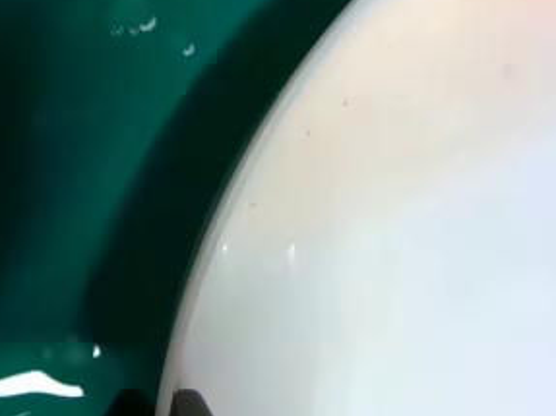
### From where this photo was taken, how far away is point column 37, row 391?
around 10.2 centimeters

### Depth of point column 462, row 291 minus depth of point column 88, row 413?
around 2.4 centimeters

### How much more depth does point column 320, row 349 have than point column 175, row 10?
around 2.3 centimeters

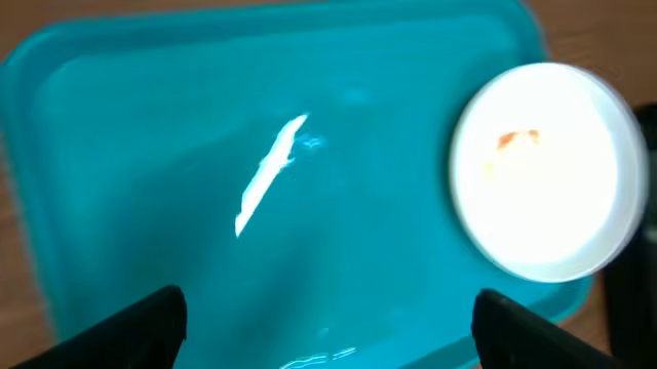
### From where this photo was taken, how far away is point column 436, row 115?
around 29.2 centimeters

### Depth of point column 450, row 342 minus depth of point column 85, row 311?
around 7.8 centimeters

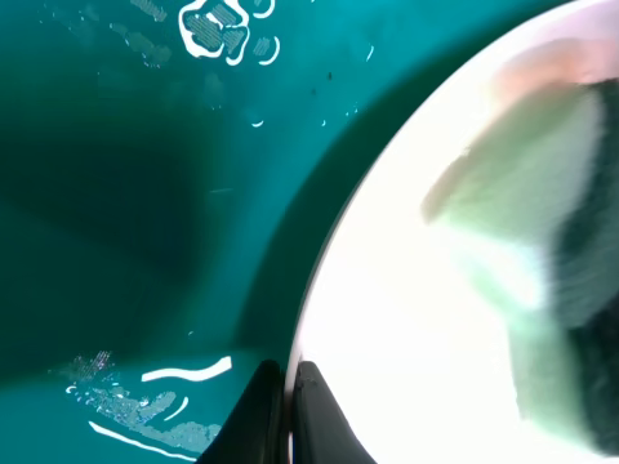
### From where this photo was taken, how far away is point column 356, row 391?
around 11.2 centimeters

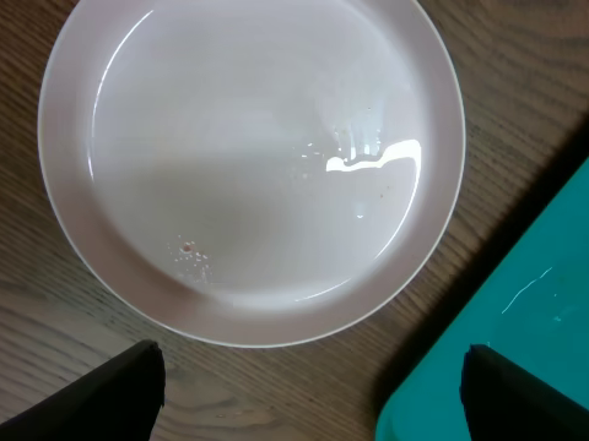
### From where this photo was taken, how far away is point column 566, row 130?
around 21.4 centimeters

